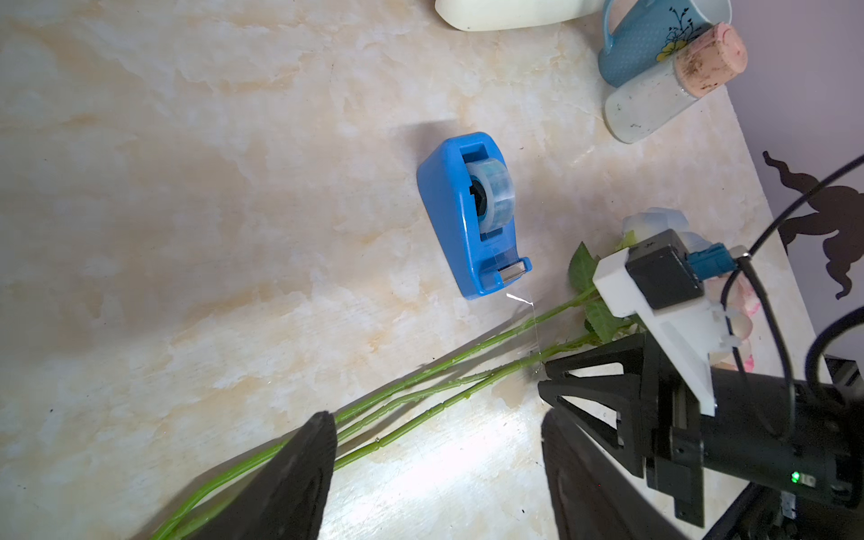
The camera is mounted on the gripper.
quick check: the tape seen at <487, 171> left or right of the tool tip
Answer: Should be right.
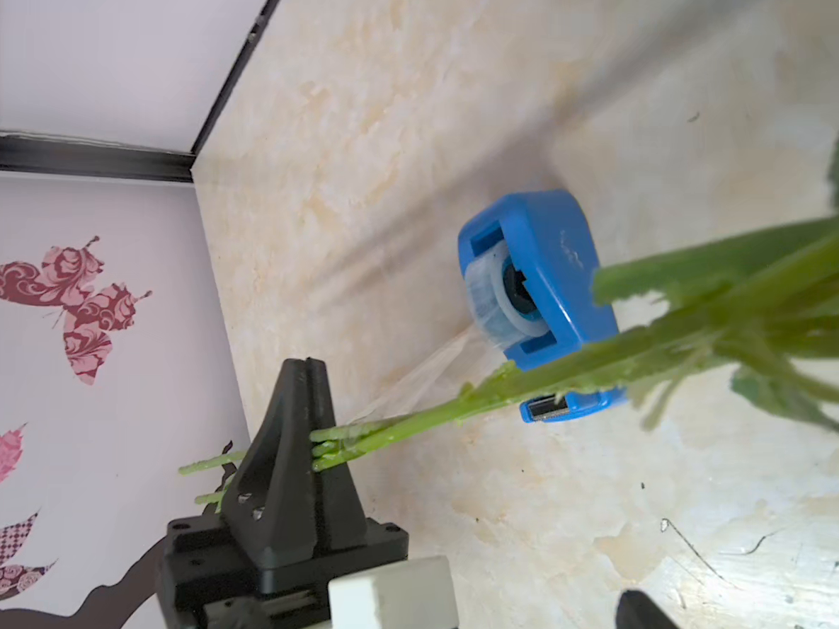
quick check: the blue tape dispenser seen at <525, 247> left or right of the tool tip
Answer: Should be right.
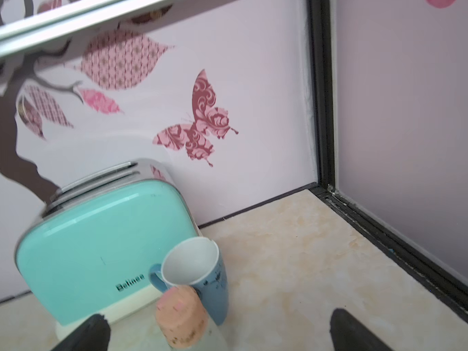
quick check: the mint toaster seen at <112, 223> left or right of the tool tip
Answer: Should be left.
